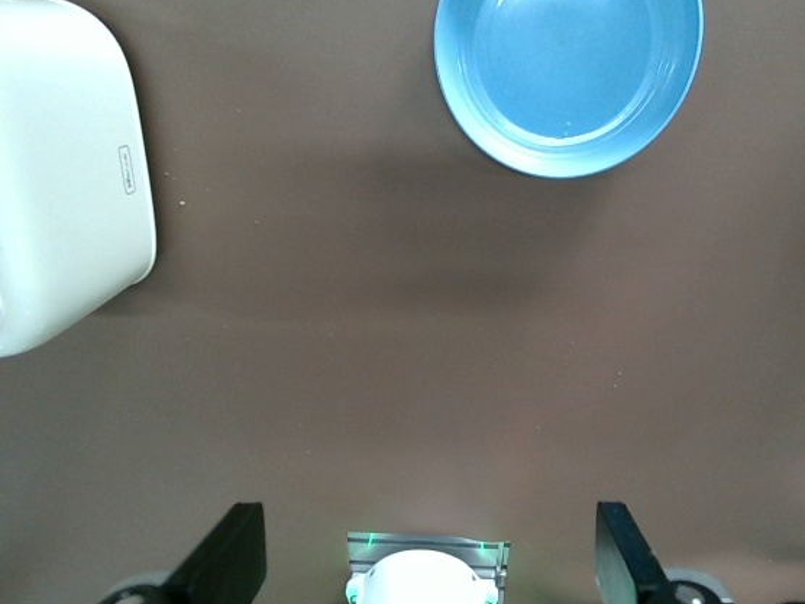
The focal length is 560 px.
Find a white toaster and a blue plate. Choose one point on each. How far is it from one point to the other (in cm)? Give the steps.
White toaster: at (58, 165), depth ≈ 36.3 cm
Blue plate: at (568, 57), depth ≈ 43.5 cm
Difference in the image plane ≈ 36.0 cm
Depth difference = 43.5 - 36.3 = 7.2 cm
Total distance = sqrt(difference in the image plane^2 + depth difference^2) = sqrt(36.0^2 + 7.2^2) = 36.7 cm
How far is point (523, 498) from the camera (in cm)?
64.1
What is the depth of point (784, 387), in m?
0.573
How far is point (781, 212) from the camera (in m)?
0.493
